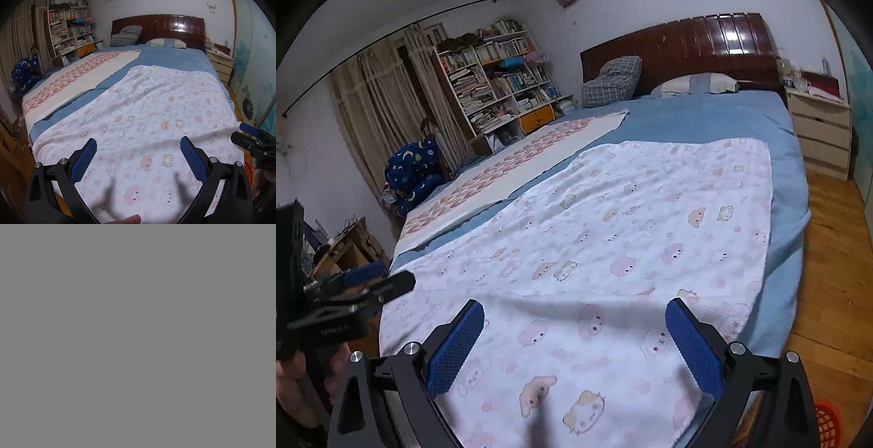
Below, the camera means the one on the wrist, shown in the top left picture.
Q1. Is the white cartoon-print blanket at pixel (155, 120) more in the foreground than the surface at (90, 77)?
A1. Yes

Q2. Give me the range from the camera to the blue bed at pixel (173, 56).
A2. Looks like 85.8 centimetres.

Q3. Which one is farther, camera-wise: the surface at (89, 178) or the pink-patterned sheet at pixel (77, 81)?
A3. The pink-patterned sheet at pixel (77, 81).

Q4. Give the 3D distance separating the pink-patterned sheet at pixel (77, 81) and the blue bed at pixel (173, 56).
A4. Roughly 82.3 centimetres in a straight line.

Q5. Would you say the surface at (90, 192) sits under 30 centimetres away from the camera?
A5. Yes

